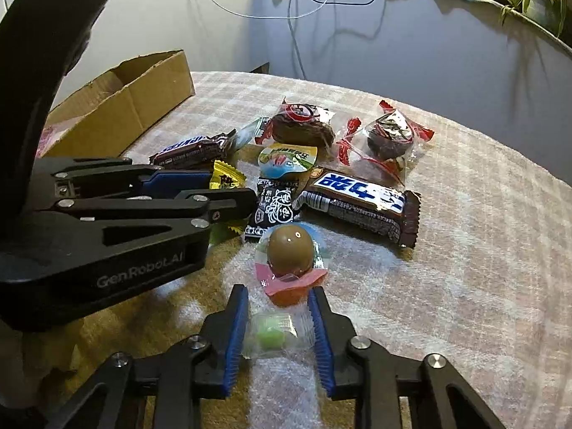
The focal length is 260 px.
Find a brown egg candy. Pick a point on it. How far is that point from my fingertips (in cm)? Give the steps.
Where the fingertips would meet: pixel (276, 300), depth ≈ 12.9 cm
Brown egg candy: pixel (290, 251), depth ≈ 13.4 cm
Ahead = object depth - fingertip depth = 13.4 - 12.9 = 0.5 cm
Right of the fingertips ≈ 0.7 cm
Down from the fingertips ≈ -2.4 cm
Straight-line distance = √(ahead² + right² + down²) = √(0.5² + 0.7² + (-2.4)²) = 2.5 cm
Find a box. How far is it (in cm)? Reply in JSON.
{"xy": [104, 115], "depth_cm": 18.7}
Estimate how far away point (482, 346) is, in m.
0.096
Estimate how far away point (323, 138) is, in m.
0.178
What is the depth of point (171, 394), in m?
0.053
